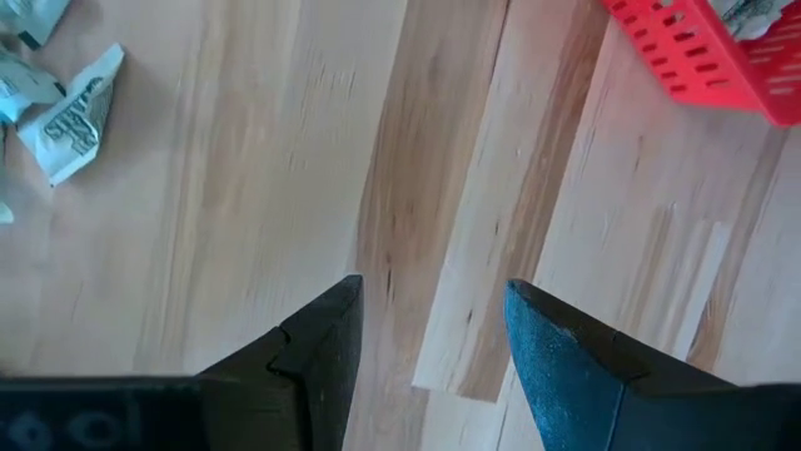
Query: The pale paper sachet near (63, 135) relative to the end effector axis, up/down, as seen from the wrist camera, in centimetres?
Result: up by 3.4 centimeters
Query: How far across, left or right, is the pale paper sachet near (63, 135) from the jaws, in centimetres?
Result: left by 15.7 centimeters
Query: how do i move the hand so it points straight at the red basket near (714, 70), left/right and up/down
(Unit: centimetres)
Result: right by 9.9 centimeters and up by 6.0 centimeters
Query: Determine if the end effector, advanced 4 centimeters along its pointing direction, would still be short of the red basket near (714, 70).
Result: yes
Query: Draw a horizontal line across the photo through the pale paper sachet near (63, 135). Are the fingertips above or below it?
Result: below
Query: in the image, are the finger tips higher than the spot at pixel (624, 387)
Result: yes
